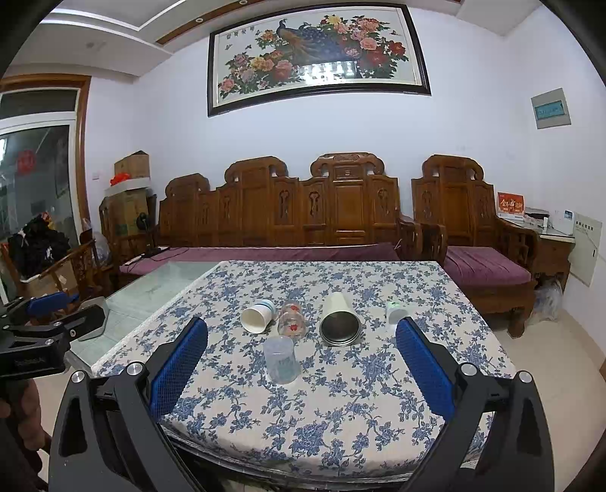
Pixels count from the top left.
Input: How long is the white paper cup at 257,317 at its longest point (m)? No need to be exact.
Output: 0.10
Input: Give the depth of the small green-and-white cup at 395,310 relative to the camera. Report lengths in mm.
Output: 508
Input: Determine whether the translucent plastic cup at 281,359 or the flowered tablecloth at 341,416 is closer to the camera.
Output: flowered tablecloth
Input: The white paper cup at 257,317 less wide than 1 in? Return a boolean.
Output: false
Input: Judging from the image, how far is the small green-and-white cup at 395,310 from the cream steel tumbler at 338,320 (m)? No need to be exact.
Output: 0.14
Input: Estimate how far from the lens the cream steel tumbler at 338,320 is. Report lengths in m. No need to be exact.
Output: 0.50
